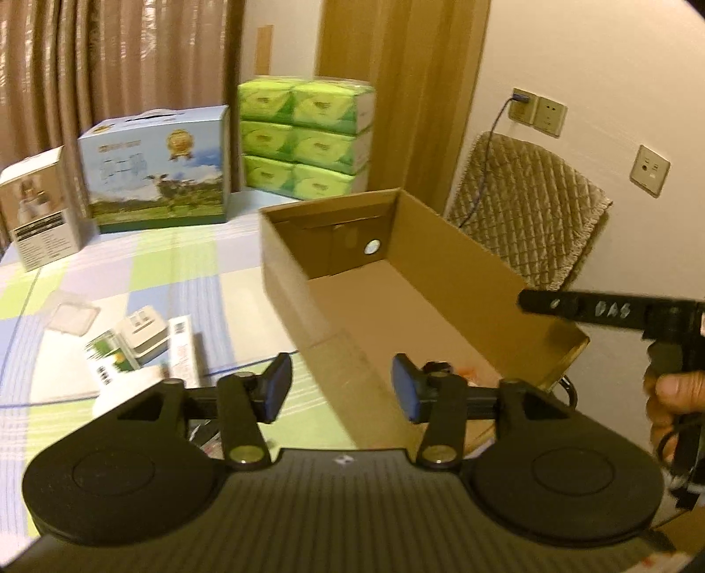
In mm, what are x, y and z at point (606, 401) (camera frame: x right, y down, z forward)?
(688, 317, 619)

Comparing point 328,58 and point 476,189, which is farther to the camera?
point 476,189

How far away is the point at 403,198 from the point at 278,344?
26.0 centimetres

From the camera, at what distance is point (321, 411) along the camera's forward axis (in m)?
0.32

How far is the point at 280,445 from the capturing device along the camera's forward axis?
28.1 centimetres

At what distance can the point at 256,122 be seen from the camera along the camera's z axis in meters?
0.59

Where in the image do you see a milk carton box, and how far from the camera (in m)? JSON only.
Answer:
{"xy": [161, 172], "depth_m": 0.473}

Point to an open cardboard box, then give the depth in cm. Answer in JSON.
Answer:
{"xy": [462, 268], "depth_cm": 38.9}

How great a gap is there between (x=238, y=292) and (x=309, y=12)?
24.14 inches

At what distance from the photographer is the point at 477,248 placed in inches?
14.18

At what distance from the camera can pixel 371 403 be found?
226 mm

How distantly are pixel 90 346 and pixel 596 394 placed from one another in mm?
1048

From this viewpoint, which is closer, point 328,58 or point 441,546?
point 441,546

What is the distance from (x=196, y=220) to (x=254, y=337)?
29.1cm

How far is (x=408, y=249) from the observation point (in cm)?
47.5

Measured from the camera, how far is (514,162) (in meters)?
0.70

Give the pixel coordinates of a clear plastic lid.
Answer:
(73, 315)

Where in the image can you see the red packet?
(467, 372)

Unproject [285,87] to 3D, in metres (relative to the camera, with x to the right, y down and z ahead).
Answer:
(-0.107, -0.351, 0.521)

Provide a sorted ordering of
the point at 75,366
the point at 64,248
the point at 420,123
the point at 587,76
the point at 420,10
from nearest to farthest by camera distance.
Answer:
1. the point at 75,366
2. the point at 64,248
3. the point at 587,76
4. the point at 420,10
5. the point at 420,123

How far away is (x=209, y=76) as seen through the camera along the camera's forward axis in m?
1.08

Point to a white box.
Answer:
(37, 206)
